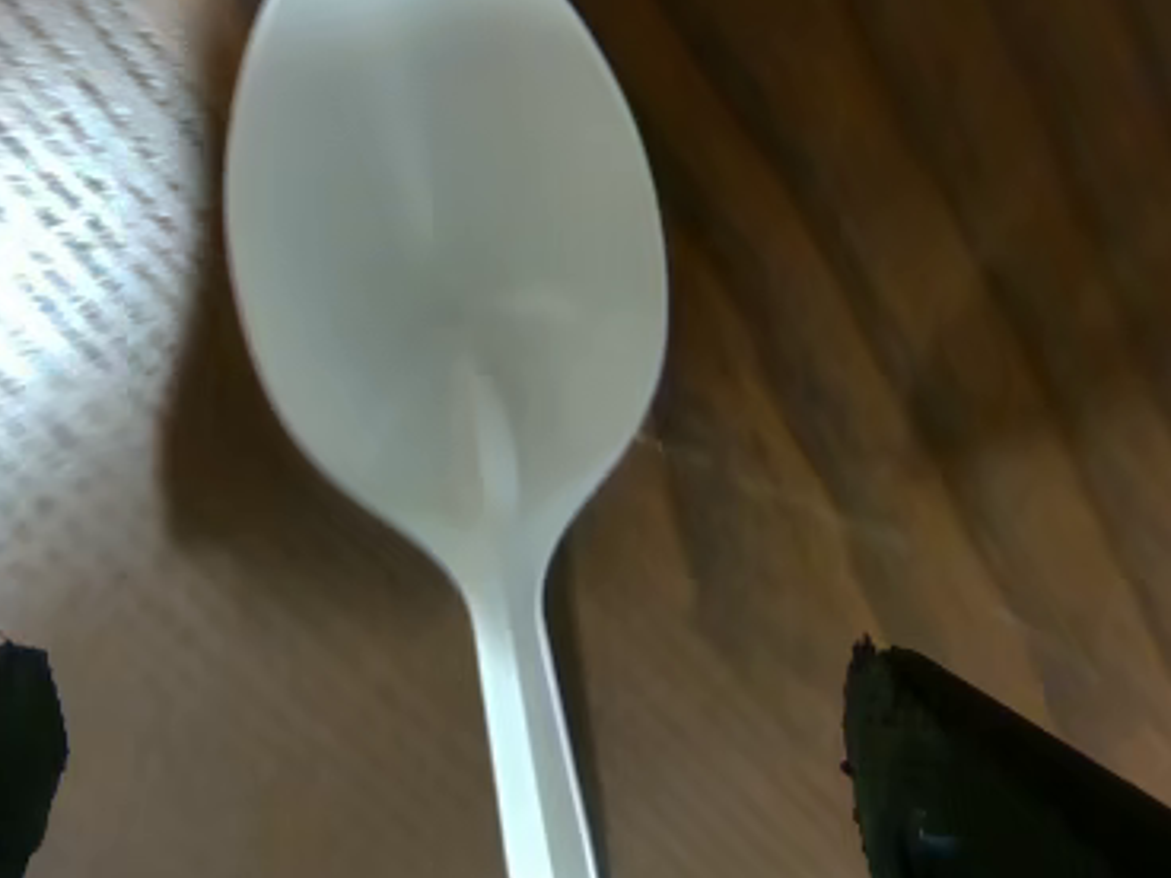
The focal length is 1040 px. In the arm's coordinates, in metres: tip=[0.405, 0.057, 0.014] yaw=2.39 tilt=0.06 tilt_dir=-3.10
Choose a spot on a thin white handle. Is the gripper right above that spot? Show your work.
Thin white handle: at (548, 860)
Going straight down, the gripper lands at: (425, 554)
Offset right in the picture ≈ 0.015 m
Offset up in the picture ≈ -0.044 m
Picture right, in the arm's axes = (cos(yaw), sin(yaw)) = (cos(2.39), sin(2.39)) = (-0.731, 0.683)
Picture up, in the arm's axes = (-sin(yaw), cos(yaw)) = (-0.683, -0.731)
Move = offset right · picture right + offset up · picture up = 0.015 · (-0.731, 0.683) + (-0.044) · (-0.683, -0.731) = (0.019, 0.042) m
Goal = tip + move = (0.405, 0.057) + (0.019, 0.042) = (0.424, 0.099) m
Distance to move = √(0.019² + 0.042²) = 0.046 m
Lined up (within 0.02 m)? 0.046 ≥ 0.02, so no
